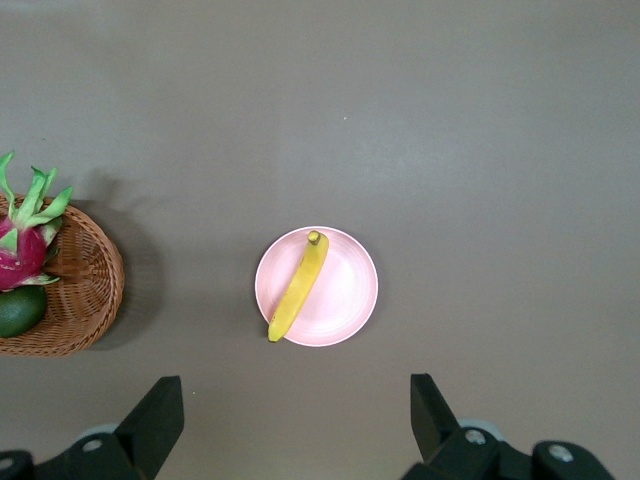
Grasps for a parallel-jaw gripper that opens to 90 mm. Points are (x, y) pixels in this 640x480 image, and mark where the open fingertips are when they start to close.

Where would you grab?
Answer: [[284, 279], [315, 292]]

